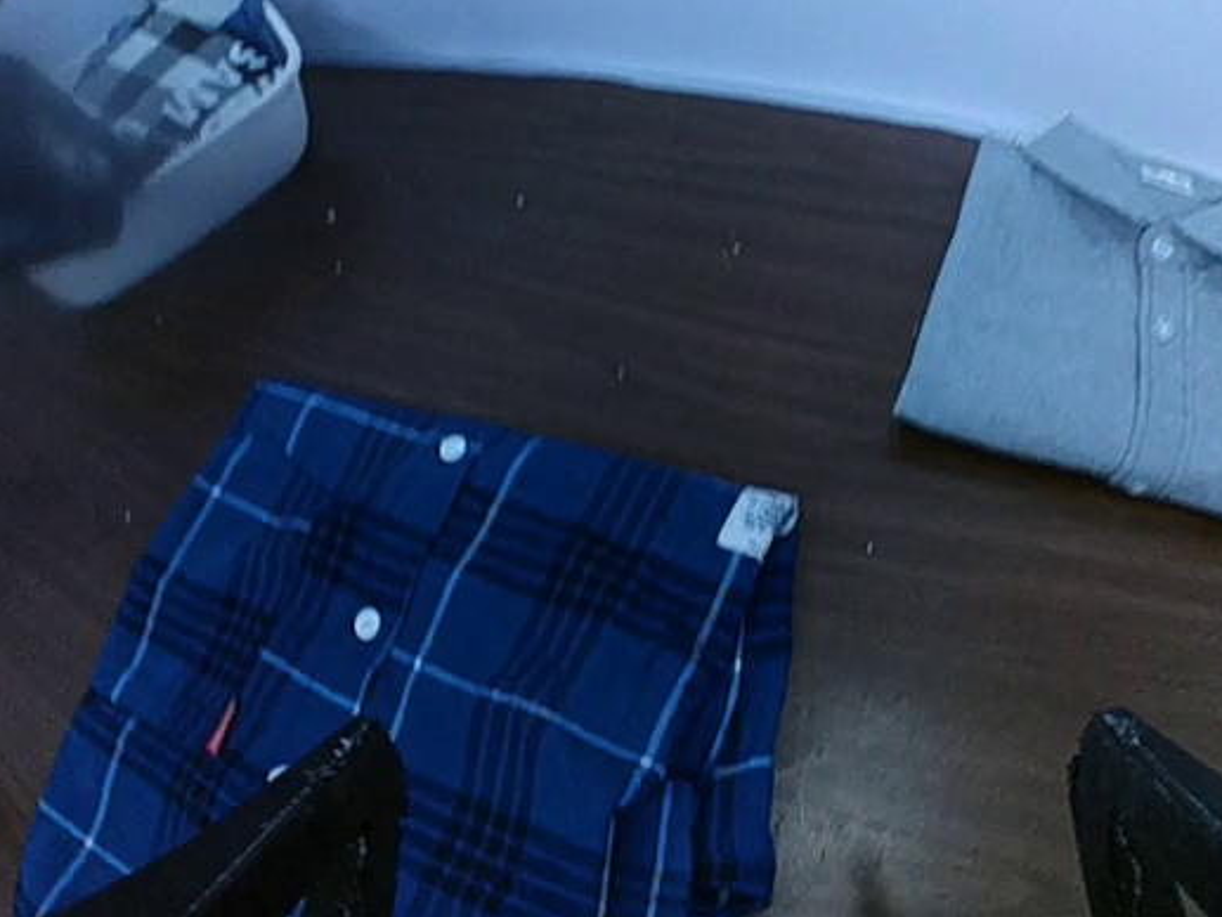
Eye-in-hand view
Do you think the plain grey shirt seen at (1133, 327) or the plaid cloth seen at (570, 665) is closer to the camera?
the plaid cloth

open gripper how much for the white label seen at (767, 516) (centimeters)?
2.4 centimetres

How much is the distance from the plain grey shirt seen at (1133, 327) to the plaid cloth seen at (570, 665) (centimeters)?
29.0 centimetres

How far from the camera would you say the white label seen at (767, 516) is (centimeters)?
31.7 centimetres

